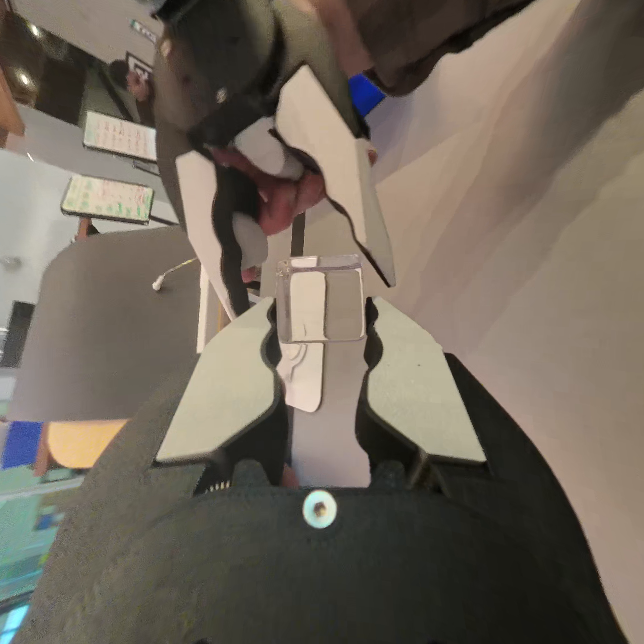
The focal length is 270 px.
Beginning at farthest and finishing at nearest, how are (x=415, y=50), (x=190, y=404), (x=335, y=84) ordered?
(x=415, y=50), (x=335, y=84), (x=190, y=404)

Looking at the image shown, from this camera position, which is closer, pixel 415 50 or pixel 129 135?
pixel 415 50

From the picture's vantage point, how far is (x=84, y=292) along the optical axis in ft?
1.373

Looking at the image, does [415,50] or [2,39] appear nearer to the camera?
[415,50]

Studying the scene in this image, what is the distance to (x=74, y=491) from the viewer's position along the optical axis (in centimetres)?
394.4

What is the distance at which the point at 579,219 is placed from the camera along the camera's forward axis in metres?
0.202

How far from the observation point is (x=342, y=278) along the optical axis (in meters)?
0.113

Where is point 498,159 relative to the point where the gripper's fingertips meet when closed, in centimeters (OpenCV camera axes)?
(16.4, -14.1, 10.9)

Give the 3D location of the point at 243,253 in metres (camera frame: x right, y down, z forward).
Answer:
(-0.049, -0.043, 0.168)

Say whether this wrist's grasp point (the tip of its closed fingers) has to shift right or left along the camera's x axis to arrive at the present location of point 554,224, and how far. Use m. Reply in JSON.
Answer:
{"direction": "right", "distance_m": 0.184}

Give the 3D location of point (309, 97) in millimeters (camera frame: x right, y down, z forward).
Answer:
(-5, -97, 117)

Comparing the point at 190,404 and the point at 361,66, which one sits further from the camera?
the point at 361,66

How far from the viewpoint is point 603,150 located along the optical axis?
0.195 m

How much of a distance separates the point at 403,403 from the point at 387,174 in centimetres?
36.8

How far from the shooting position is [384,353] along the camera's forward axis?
90 millimetres

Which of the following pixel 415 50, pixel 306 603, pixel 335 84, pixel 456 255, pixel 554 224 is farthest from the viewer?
pixel 456 255

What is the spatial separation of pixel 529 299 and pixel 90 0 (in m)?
8.089

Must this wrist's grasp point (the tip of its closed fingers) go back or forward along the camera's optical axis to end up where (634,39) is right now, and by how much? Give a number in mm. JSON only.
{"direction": "forward", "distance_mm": 46}

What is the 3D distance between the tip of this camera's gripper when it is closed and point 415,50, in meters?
0.183

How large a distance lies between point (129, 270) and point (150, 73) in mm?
3612

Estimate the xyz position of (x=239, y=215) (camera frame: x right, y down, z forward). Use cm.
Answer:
(-5.0, -6.4, 16.3)

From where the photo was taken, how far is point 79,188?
48.04 inches

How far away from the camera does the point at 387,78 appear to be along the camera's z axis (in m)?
0.191

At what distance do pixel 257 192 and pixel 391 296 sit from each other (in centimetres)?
21.1

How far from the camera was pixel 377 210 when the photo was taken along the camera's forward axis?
4.74 inches

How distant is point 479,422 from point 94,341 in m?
0.489

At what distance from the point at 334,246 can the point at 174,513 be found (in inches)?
16.72
